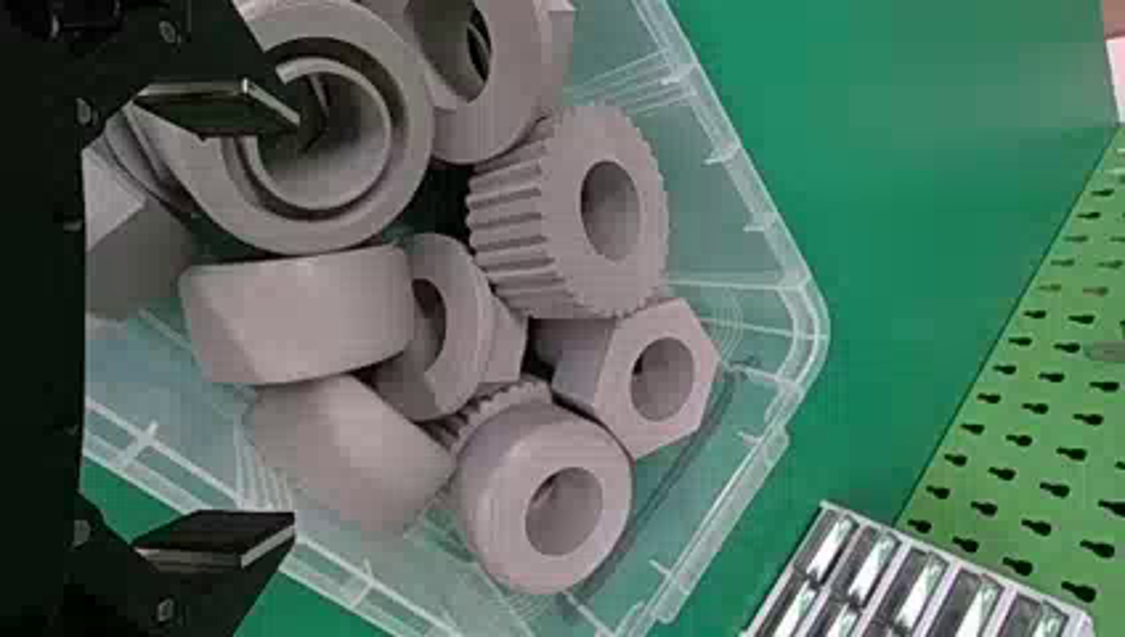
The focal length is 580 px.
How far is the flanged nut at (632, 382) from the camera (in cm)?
36.5
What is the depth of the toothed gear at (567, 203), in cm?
27.2
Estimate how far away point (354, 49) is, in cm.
21.7
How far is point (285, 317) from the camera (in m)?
0.23
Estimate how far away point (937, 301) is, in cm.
69.2
